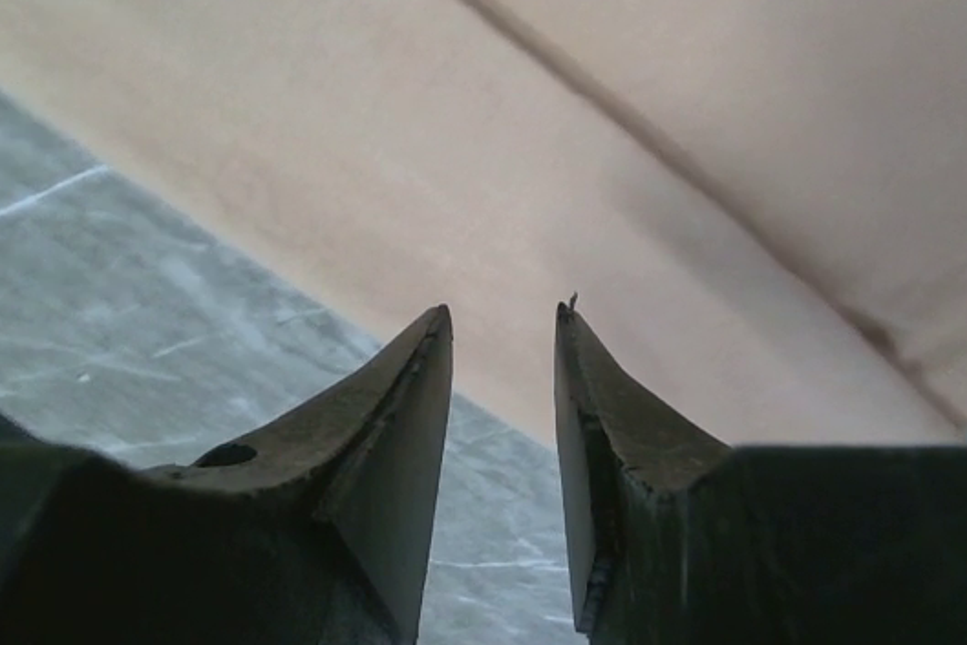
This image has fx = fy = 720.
Prompt: How far the fingers are from the tan cloth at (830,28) (millimetres)? Tell me briefly.
Response: Looks like 101 mm.

